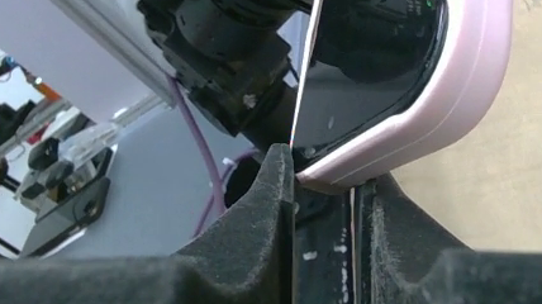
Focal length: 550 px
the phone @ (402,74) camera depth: 0.093 m
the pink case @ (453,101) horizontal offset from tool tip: 0.019 m right
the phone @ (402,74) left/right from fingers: 0.013 m right
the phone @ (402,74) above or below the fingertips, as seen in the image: above
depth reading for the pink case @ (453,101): 0.083 m
